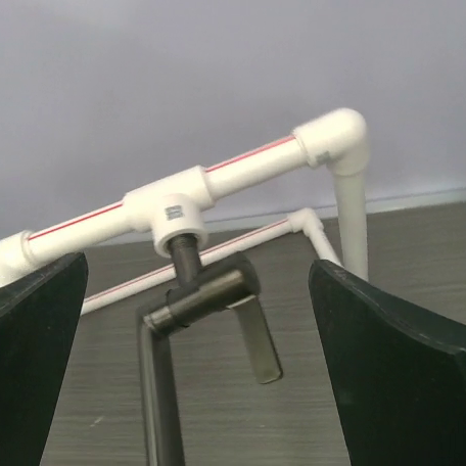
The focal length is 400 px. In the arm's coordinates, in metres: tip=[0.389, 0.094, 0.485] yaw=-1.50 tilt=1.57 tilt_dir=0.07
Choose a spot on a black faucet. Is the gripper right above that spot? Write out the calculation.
Black faucet: at (225, 284)
Where the gripper would land: (255, 361)
Gap right in the image ≈ -0.010 m
Gap up in the image ≈ 0.042 m
Image right, in the arm's axes = (cos(yaw), sin(yaw)) = (cos(-1.50), sin(-1.50)) = (0.071, -0.997)
Image up, in the arm's axes = (-sin(yaw), cos(yaw)) = (0.997, 0.071)
Move = gap right × image right + gap up × image up = -0.010 × (0.071, -0.997) + 0.042 × (0.997, 0.071) = (0.041, 0.013) m
Goal = tip + move = (0.389, 0.094) + (0.041, 0.013) = (0.430, 0.107) m
Distance to move = √(0.041² + 0.013²) = 0.043 m
Lined up (within 0.02 m)? 0.043 ≥ 0.02, so no
